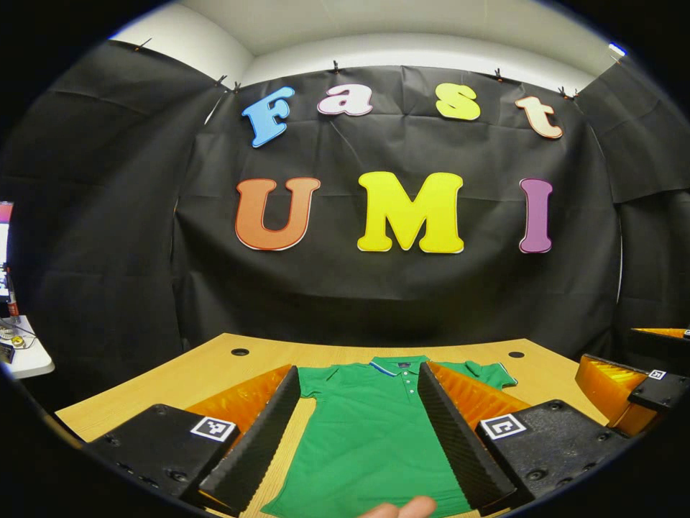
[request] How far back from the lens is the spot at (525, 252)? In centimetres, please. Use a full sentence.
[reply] As far as I can tell, the spot at (525, 252) is 58.0 cm from the camera.
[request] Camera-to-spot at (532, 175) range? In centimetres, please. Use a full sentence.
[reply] As far as I can tell, the spot at (532, 175) is 55.4 cm from the camera.
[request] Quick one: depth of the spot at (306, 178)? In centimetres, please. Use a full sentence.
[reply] Seen from the camera, the spot at (306, 178) lies at a depth of 67.9 cm.
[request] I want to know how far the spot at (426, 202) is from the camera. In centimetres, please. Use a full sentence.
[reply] From the viewpoint of this photo, the spot at (426, 202) is 62.6 cm away.
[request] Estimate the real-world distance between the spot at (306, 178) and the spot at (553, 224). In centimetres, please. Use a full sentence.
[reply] The distance separating the spot at (306, 178) and the spot at (553, 224) is roughly 86.2 cm.
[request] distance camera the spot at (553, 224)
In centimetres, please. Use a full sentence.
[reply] The range from the camera to the spot at (553, 224) is 54.5 cm.
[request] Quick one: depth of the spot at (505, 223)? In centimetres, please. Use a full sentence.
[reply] As far as I can tell, the spot at (505, 223) is 58.8 cm from the camera.
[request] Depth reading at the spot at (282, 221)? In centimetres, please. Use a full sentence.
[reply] The estimated depth of the spot at (282, 221) from the camera is 68.7 cm.
